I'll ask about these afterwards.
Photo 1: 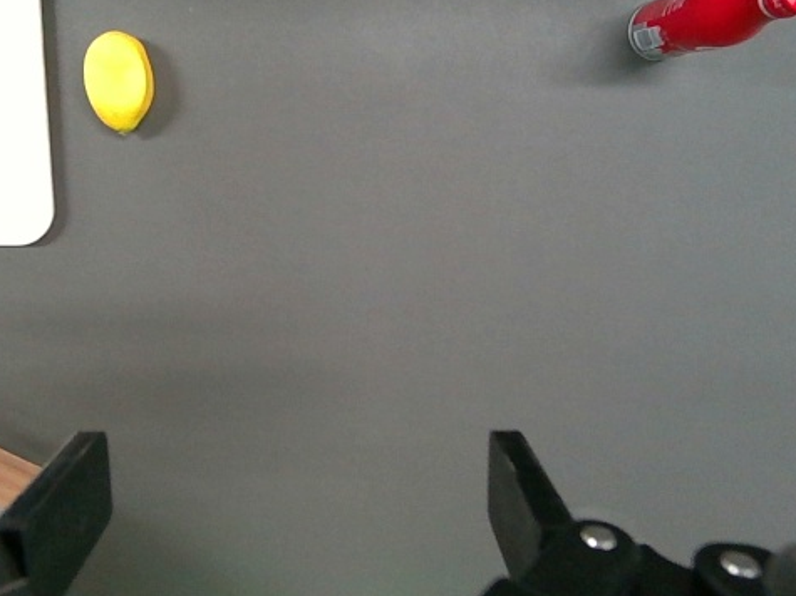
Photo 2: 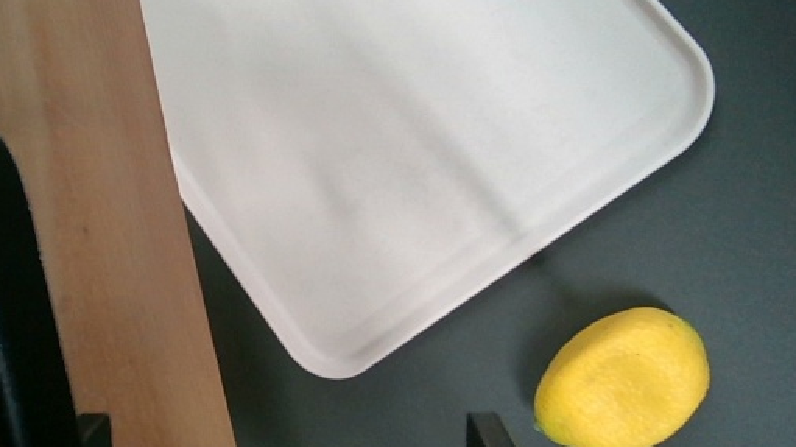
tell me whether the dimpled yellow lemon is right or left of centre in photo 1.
left
